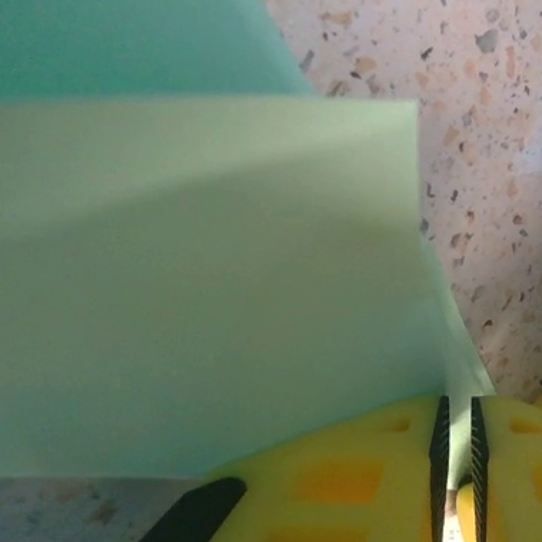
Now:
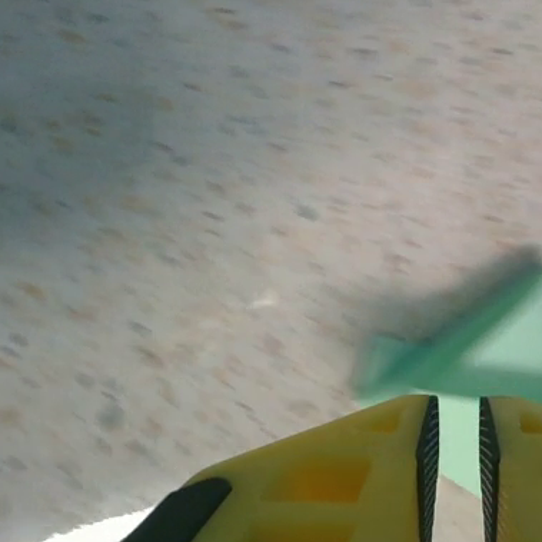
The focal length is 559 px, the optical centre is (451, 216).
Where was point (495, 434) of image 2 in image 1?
on the gripper
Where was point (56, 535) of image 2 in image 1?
out of view
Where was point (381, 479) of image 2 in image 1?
on the gripper
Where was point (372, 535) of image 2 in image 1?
on the gripper
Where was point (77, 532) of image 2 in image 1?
out of view
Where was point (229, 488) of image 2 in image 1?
on the gripper
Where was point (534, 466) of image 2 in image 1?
on the gripper
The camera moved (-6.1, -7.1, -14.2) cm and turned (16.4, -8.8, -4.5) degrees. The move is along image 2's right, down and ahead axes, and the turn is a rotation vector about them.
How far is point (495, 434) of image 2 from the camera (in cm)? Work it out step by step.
Same point in image 1: it moves with the camera, so can't triangulate
Depth by eye ≈ 7.5 cm
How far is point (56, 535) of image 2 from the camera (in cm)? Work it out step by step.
Same point in image 1: out of view, so can't triangulate
Depth by eye ≈ 11.9 cm
